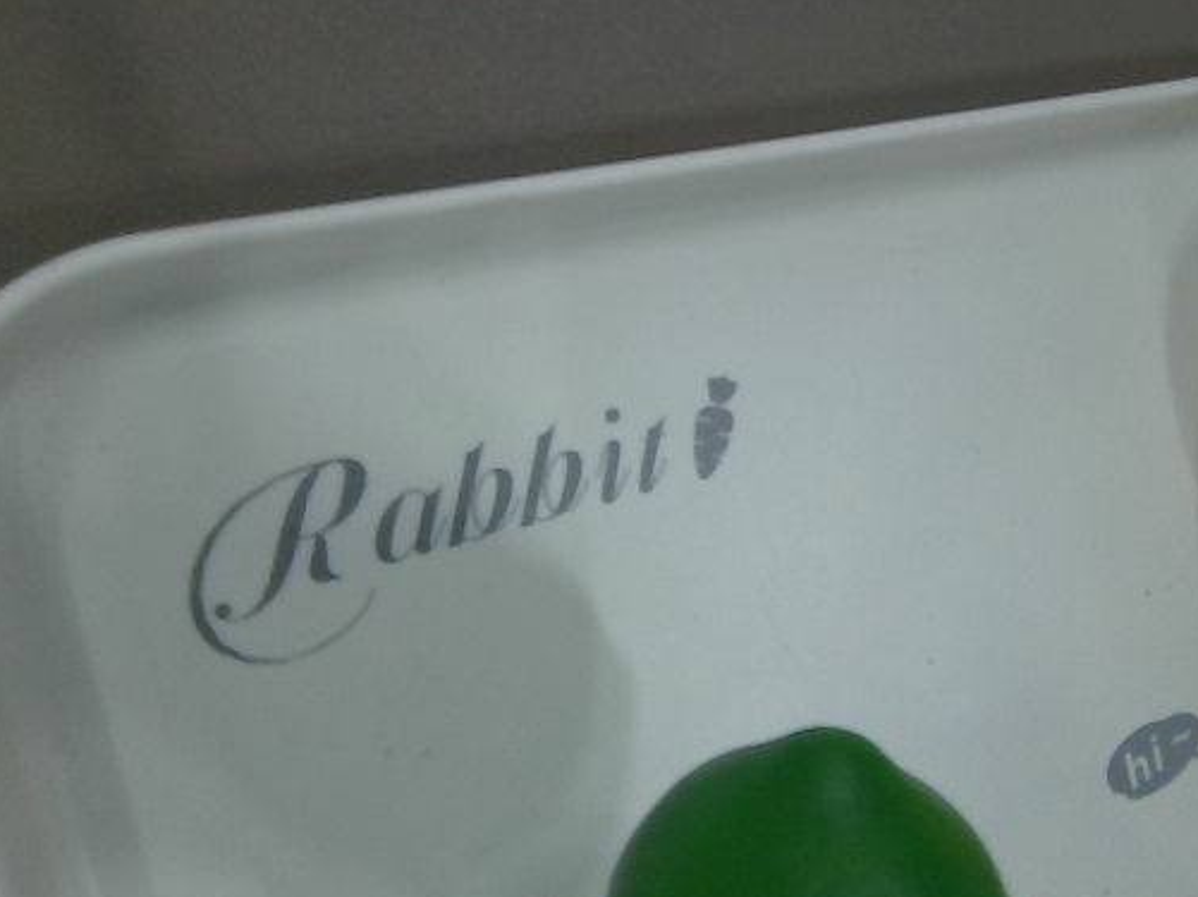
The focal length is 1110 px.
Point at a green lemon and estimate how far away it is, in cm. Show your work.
Pixel: (799, 831)
Edge pixels: (637, 830), (969, 830)
Size in the image = 969 - 637 = 332 px
Physical size ~ 3.7 cm
Depth = focal length * physical size / size in the image = 1110 * 3.7 / 332 = 12.4 cm
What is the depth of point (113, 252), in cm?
13.5
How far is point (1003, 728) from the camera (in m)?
0.219
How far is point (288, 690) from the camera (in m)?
0.160
